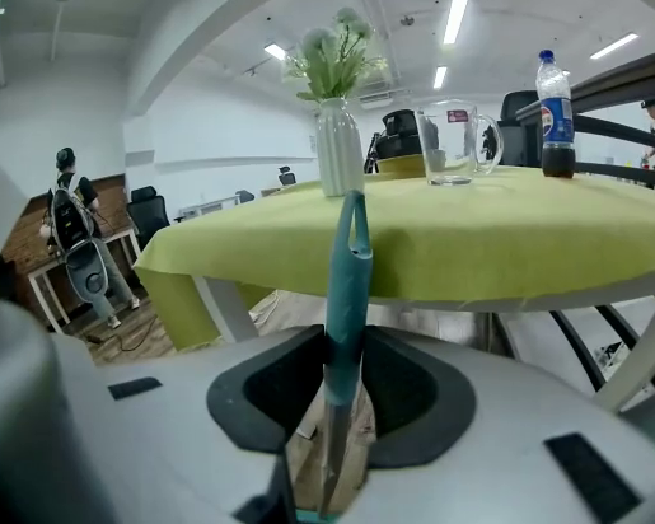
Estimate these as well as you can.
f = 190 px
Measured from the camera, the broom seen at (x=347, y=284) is 9.4 centimetres away.
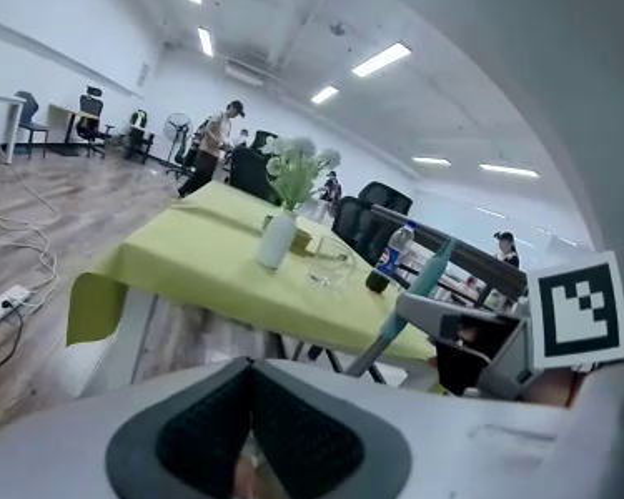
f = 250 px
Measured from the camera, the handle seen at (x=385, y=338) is 26.6 centimetres away.
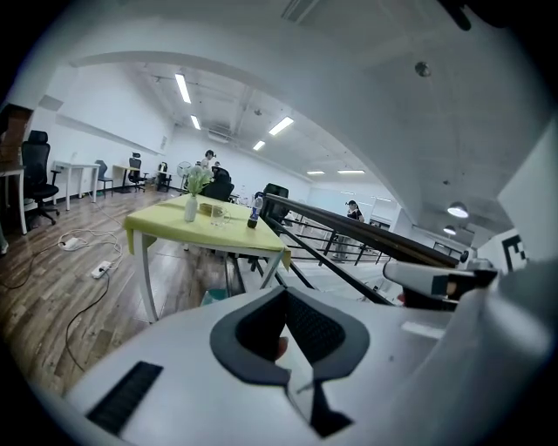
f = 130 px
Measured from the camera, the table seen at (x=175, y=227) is 47.6 centimetres away.
